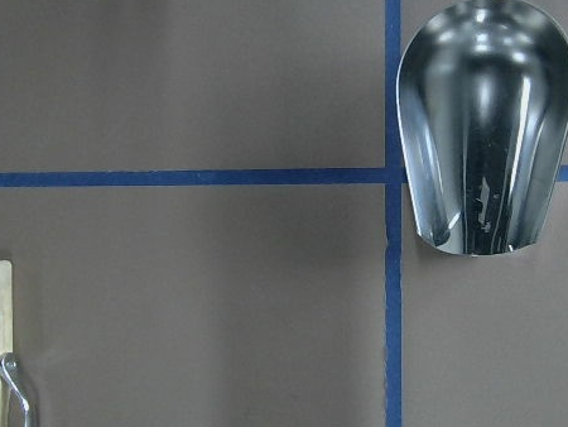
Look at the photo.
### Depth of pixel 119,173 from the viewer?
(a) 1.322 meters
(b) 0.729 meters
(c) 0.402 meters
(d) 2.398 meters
(c)

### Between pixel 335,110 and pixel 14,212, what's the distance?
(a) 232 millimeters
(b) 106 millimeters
(a)

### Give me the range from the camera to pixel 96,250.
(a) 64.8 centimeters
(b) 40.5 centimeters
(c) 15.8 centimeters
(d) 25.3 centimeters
(b)

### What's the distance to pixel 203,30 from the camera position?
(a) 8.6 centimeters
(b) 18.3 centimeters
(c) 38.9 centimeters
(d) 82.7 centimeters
(c)

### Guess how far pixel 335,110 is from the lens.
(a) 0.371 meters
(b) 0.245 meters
(a)

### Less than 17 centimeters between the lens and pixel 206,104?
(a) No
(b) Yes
(a)

